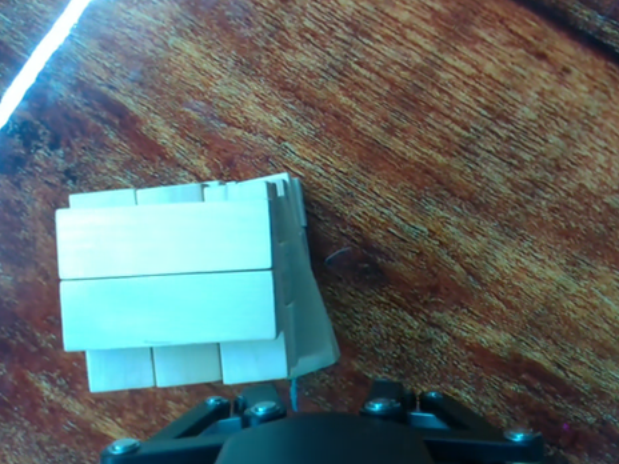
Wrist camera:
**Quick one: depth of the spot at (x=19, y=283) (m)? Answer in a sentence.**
The spot at (x=19, y=283) lies at roughly 0.328 metres from the camera.

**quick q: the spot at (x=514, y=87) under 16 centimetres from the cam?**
no

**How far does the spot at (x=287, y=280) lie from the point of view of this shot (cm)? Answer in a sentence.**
The spot at (x=287, y=280) has a depth from the camera of 24.4 centimetres.

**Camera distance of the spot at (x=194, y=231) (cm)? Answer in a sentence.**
The distance between the lens and the spot at (x=194, y=231) is 21.6 centimetres.

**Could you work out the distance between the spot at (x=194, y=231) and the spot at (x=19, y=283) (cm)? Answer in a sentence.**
The spot at (x=194, y=231) and the spot at (x=19, y=283) are 16.1 centimetres apart.

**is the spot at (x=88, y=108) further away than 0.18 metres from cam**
yes

